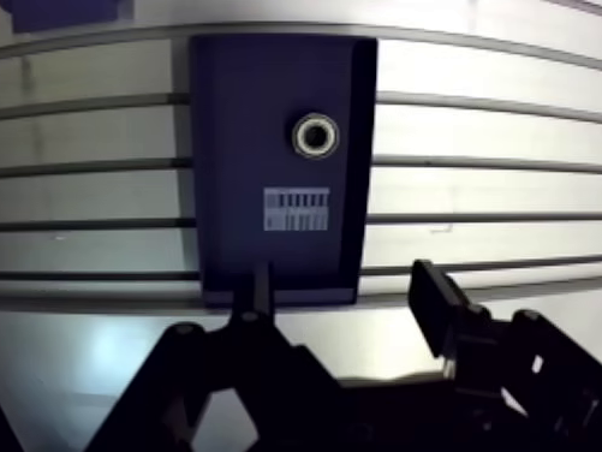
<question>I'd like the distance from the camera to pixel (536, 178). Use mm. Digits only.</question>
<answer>380</answer>
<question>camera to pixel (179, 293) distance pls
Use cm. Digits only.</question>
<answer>38.9</answer>
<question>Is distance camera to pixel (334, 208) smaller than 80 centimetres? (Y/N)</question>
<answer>Y</answer>
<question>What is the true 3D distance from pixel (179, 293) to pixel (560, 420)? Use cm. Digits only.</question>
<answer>33.7</answer>
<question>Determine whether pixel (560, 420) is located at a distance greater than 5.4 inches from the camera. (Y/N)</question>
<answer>N</answer>
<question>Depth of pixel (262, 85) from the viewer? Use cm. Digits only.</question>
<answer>31.8</answer>
